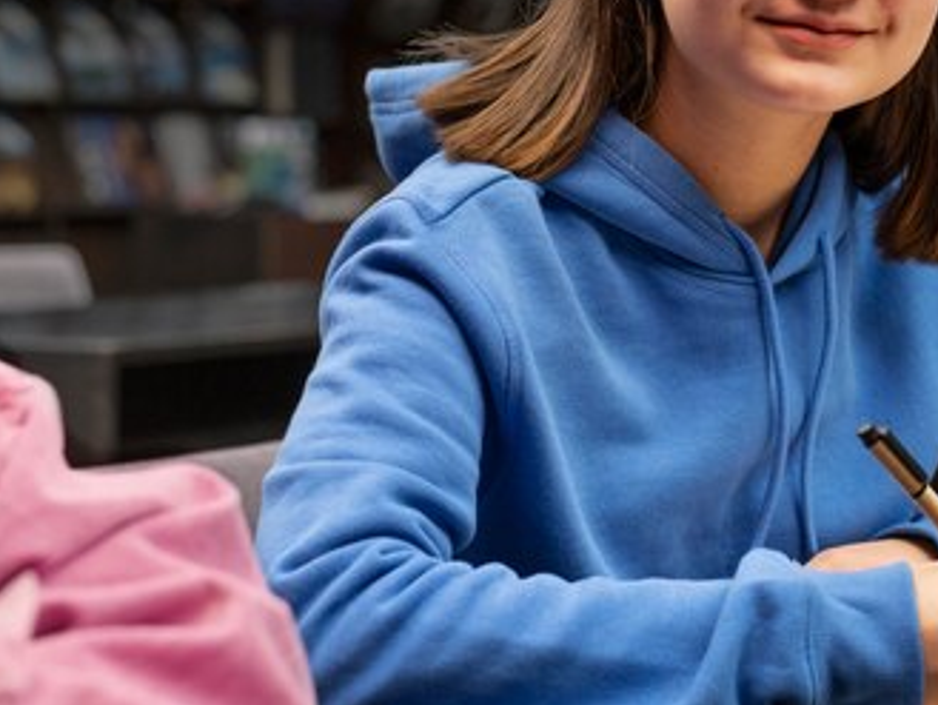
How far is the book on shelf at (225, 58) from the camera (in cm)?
858.6
